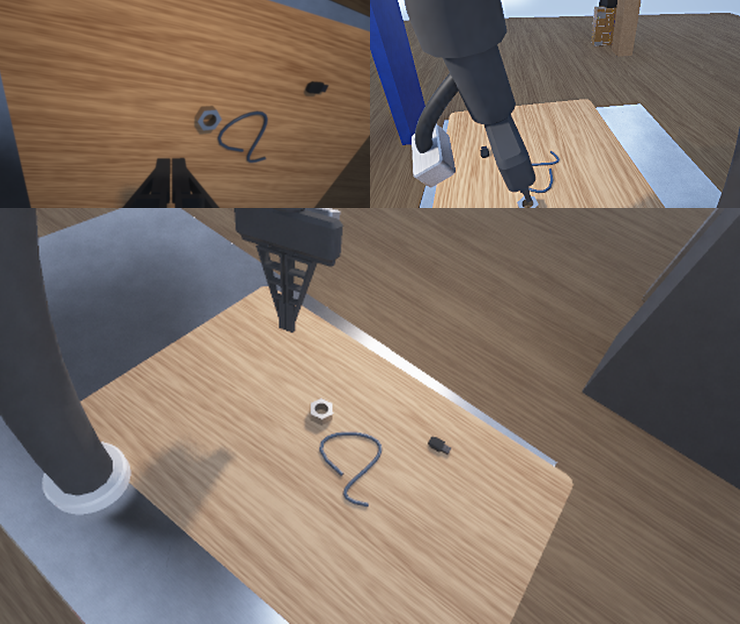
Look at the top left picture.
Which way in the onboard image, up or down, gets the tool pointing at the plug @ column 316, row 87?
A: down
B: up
B: up

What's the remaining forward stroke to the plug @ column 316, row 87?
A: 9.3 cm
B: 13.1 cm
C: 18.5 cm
B: 13.1 cm

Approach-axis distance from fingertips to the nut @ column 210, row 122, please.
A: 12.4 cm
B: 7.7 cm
A: 12.4 cm

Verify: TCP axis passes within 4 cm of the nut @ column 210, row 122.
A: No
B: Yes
A: No

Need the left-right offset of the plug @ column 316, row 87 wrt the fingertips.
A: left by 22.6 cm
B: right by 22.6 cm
B: right by 22.6 cm

